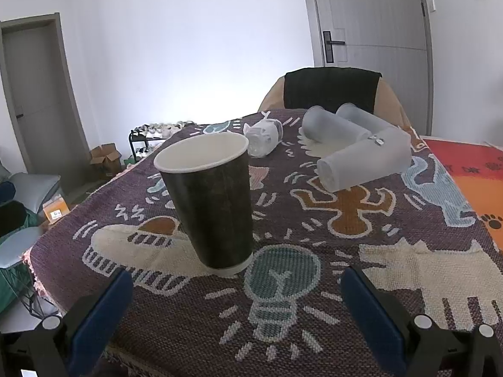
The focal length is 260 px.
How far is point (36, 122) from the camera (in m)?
2.07
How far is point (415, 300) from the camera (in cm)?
19.0
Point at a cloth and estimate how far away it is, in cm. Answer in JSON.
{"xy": [205, 336], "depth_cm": 20.9}
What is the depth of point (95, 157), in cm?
268.7
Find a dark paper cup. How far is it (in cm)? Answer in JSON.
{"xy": [203, 170], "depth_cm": 19.9}
